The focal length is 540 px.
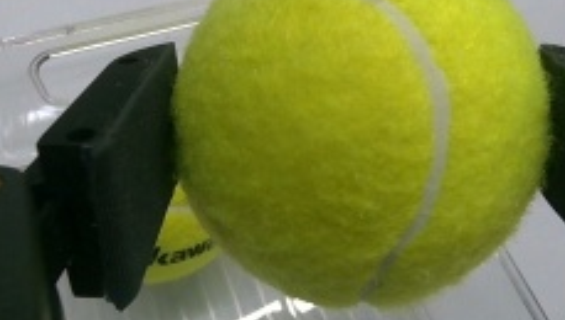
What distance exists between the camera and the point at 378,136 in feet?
0.26

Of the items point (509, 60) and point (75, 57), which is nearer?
point (509, 60)

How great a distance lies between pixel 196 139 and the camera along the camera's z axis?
0.316ft

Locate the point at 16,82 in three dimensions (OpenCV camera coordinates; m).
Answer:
(-0.103, -0.030, 0.213)

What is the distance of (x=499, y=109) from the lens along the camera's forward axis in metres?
0.08

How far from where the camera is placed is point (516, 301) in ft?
0.73

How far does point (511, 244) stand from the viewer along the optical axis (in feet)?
0.77

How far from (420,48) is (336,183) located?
2.4cm

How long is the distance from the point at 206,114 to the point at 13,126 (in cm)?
18.2

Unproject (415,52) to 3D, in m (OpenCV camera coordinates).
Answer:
(0.020, -0.016, 0.079)

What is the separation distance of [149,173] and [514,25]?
0.225 ft

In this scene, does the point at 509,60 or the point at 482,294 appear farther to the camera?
the point at 482,294

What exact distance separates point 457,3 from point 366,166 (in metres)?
0.03

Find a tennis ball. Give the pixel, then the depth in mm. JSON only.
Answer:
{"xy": [361, 121], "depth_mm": 79}

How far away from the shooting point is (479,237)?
8.8 cm

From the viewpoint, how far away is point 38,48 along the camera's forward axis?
0.630 feet

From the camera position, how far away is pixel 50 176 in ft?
0.26

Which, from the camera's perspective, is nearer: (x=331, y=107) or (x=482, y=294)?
(x=331, y=107)
